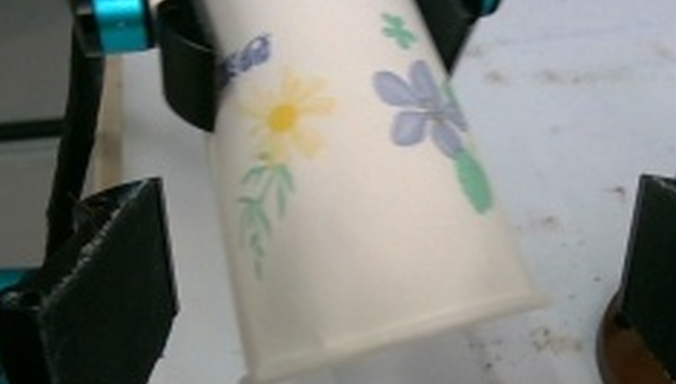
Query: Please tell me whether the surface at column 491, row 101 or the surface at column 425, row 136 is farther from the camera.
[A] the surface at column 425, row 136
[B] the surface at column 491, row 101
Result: B
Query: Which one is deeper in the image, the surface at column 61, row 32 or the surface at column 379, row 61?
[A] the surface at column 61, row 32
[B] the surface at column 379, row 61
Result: A
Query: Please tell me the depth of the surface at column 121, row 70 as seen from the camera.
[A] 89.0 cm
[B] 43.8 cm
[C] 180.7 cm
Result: B
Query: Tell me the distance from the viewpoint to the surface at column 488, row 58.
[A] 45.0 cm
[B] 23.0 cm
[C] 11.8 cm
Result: A
